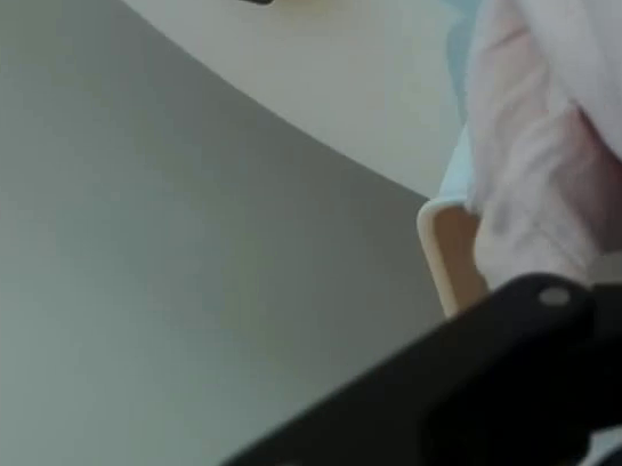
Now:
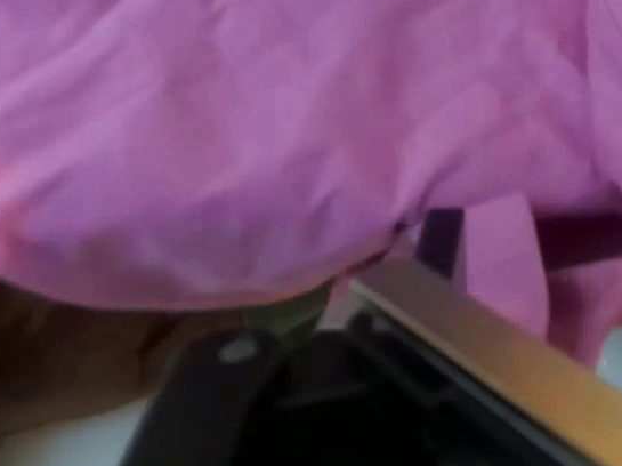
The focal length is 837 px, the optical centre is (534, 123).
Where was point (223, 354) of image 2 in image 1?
on the gripper
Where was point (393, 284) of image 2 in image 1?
on the gripper
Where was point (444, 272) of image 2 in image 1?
on the gripper
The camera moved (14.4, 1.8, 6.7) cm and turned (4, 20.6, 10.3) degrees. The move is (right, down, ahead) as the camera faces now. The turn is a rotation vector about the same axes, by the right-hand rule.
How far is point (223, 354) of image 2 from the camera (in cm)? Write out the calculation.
Match in image 1: it moves with the camera, so can't triangulate
Depth by eye ≈ 10.0 cm
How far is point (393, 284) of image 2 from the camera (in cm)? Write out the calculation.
Match in image 1: it moves with the camera, so can't triangulate
Depth by eye ≈ 11.7 cm
